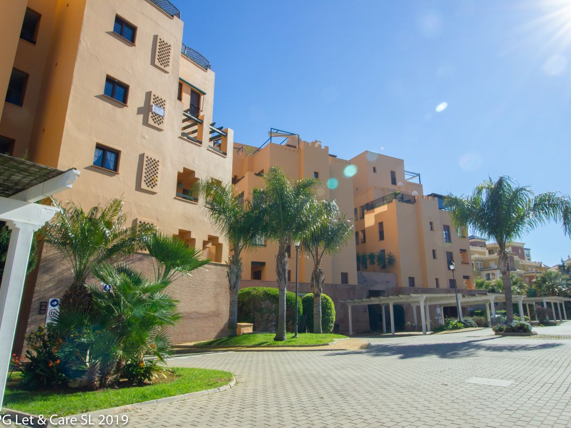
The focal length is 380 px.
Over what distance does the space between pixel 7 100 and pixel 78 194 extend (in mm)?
5599

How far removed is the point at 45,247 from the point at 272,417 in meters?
12.7

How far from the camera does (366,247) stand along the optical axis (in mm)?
40483

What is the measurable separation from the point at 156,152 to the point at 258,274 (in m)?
15.2

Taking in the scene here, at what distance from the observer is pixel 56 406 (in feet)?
19.9

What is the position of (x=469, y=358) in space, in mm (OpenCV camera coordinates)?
(5548, 4354, 11187)

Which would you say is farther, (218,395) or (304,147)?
(304,147)

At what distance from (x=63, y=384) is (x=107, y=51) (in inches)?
635

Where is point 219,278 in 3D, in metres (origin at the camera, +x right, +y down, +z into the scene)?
(-3.70, 3.63, 21.10)

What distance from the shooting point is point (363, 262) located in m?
38.4

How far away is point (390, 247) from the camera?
37.6 metres

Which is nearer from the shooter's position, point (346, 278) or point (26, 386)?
point (26, 386)

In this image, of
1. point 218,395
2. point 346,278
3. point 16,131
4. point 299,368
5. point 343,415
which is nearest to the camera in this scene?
point 343,415

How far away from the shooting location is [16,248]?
6.43 m

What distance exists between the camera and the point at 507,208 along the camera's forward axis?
64.6 ft

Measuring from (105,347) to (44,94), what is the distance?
49.7ft

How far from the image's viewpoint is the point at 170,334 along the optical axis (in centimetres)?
1825

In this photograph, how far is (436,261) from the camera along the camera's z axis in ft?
126

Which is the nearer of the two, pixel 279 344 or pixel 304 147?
pixel 279 344

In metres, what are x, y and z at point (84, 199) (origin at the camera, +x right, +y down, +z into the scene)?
(-8.52, -0.61, 16.15)

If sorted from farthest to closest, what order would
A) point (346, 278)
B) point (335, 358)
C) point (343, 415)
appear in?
point (346, 278) > point (335, 358) > point (343, 415)

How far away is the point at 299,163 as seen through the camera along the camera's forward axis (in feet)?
113

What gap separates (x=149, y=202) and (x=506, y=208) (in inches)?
727
